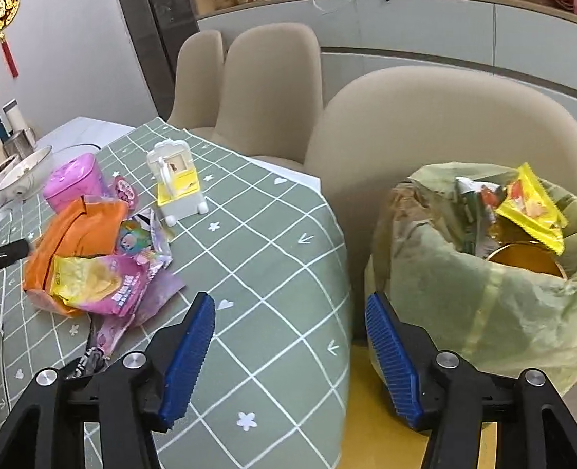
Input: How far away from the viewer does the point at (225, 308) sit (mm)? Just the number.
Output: 263
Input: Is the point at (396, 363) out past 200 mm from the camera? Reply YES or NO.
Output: NO
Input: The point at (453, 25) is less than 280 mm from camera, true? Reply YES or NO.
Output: NO
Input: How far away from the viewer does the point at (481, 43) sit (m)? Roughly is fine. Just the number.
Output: 0.60
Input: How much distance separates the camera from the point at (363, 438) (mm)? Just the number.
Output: 337
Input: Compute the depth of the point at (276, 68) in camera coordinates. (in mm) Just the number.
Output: 864
